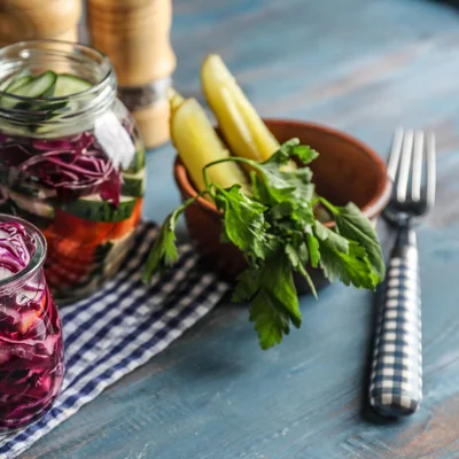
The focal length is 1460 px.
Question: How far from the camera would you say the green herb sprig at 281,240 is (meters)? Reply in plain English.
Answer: From the lens, the green herb sprig at 281,240 is about 0.774 m away.

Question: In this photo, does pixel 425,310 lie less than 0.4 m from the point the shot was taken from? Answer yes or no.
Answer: no

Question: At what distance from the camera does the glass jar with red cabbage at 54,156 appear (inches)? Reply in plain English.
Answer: The estimated depth of the glass jar with red cabbage at 54,156 from the camera is 30.9 in.

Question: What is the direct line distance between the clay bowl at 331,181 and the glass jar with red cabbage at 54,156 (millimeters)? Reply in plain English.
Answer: A string stretched from the clay bowl at 331,181 to the glass jar with red cabbage at 54,156 would measure 182 mm.

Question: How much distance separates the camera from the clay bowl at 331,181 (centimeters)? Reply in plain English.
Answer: From the viewpoint of this photo, the clay bowl at 331,181 is 86.9 cm away.

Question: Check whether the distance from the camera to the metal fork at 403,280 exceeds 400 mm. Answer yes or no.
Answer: yes

